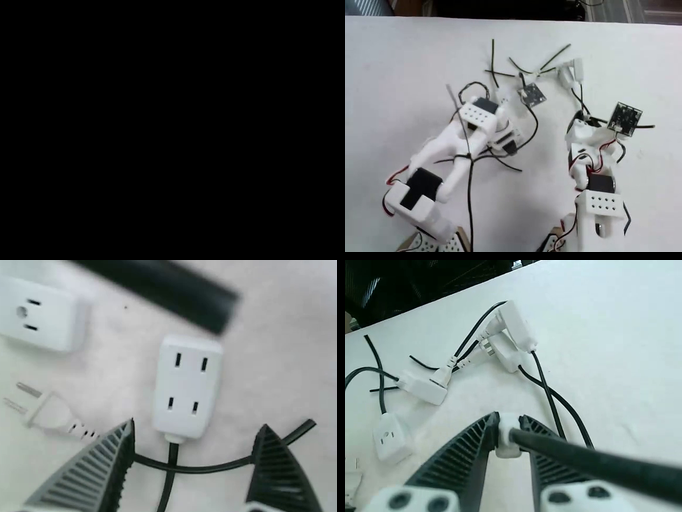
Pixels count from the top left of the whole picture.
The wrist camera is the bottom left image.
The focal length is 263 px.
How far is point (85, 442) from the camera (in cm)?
16.0
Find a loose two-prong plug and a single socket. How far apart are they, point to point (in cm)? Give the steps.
Loose two-prong plug: at (51, 411), depth ≈ 14.6 cm
Single socket: at (27, 313), depth ≈ 12.8 cm
Offset across the image ≈ 5.0 cm
Depth offset = 14.6 - 12.8 = 1.8 cm
Total distance = √(offset across the image² + depth offset²) = √(5.0² + 1.8²) = 5.3 cm
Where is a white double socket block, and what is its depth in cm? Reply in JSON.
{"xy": [188, 386], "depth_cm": 12.7}
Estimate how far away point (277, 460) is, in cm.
9.6
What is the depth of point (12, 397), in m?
0.162
